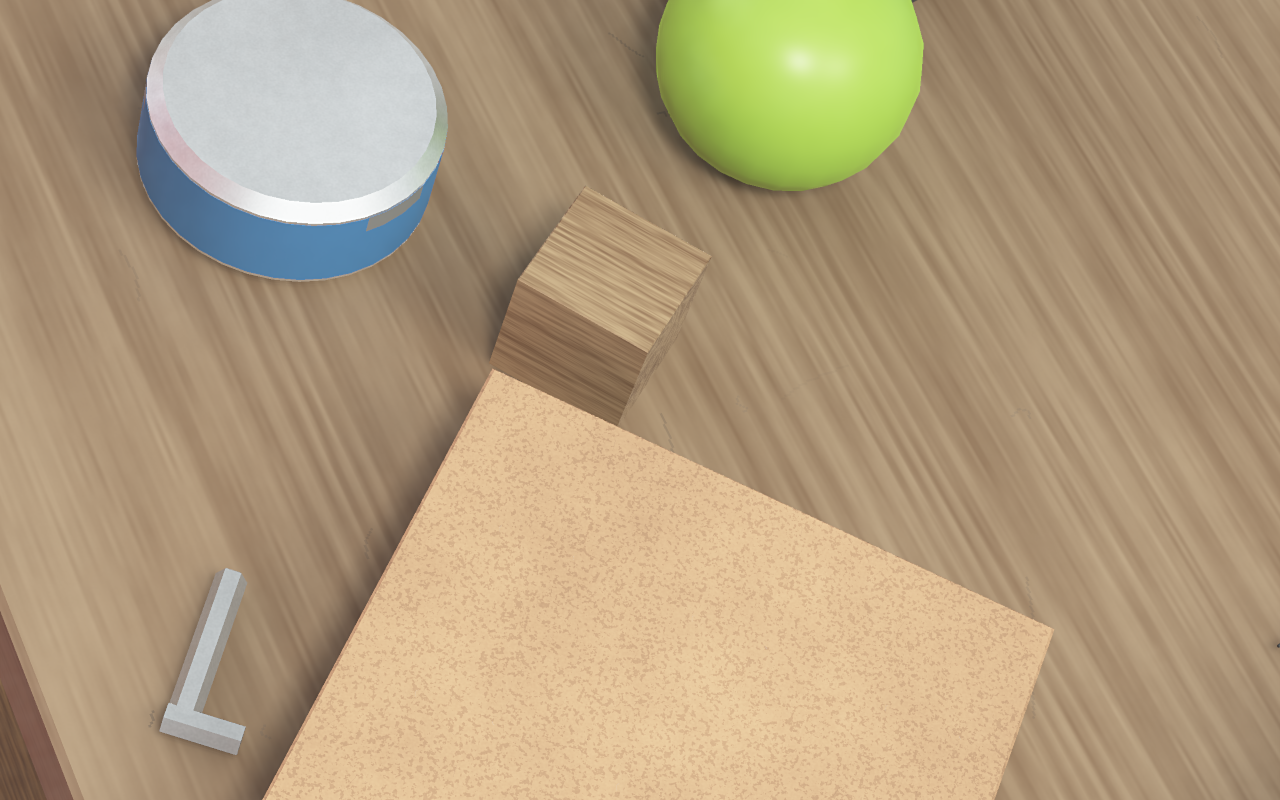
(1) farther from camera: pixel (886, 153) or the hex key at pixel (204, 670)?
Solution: Comparing the hex key at pixel (204, 670) and pixel (886, 153), the more distant object is pixel (886, 153).
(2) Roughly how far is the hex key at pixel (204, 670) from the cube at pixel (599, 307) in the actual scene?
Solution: The Euclidean distance from the hex key at pixel (204, 670) to the cube at pixel (599, 307) measures 5.8 inches.
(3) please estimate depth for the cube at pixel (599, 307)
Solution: From the lens, the cube at pixel (599, 307) is about 32.8 inches away.
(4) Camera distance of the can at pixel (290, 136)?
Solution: From where the picture was taken, the can at pixel (290, 136) is about 33.4 inches away.
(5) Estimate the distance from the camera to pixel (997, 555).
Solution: The camera's distance to pixel (997, 555) comes out to 34.2 inches.
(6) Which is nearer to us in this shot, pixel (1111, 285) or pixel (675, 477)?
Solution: The nearer to the camera, of pixel (1111, 285) and pixel (675, 477), is pixel (675, 477).
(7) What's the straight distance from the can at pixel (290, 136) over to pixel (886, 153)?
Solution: From the can at pixel (290, 136) to pixel (886, 153) it is 7.8 inches.
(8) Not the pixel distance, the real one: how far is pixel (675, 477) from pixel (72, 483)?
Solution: The straight-line distance between pixel (675, 477) and pixel (72, 483) is 6.3 inches.
